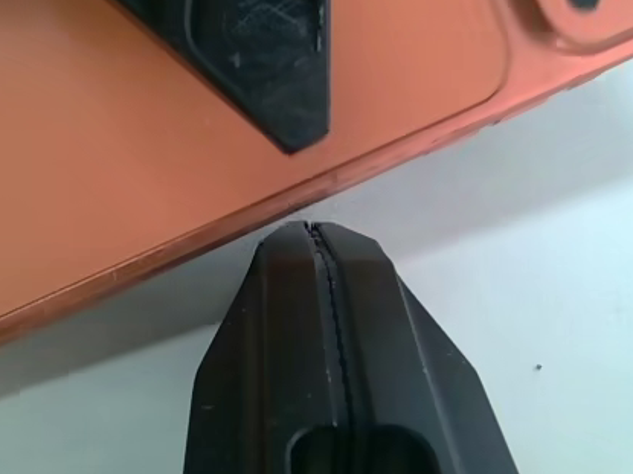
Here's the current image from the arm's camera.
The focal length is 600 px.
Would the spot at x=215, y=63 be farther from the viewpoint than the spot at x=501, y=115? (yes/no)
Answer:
no
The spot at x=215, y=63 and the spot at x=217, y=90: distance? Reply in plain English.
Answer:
The spot at x=215, y=63 and the spot at x=217, y=90 are 8mm apart.
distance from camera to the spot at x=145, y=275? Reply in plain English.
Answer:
The camera is separated from the spot at x=145, y=275 by 83mm.
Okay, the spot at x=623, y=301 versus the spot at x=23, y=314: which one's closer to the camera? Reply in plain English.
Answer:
Of the spot at x=623, y=301 and the spot at x=23, y=314, the camera is closer to the spot at x=23, y=314.
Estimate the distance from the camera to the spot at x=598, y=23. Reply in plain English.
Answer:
The camera is separated from the spot at x=598, y=23 by 96mm.
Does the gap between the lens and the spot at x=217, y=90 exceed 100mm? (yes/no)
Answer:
no
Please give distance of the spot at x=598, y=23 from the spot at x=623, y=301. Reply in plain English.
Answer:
Measured point to point, the spot at x=598, y=23 and the spot at x=623, y=301 are 52mm apart.
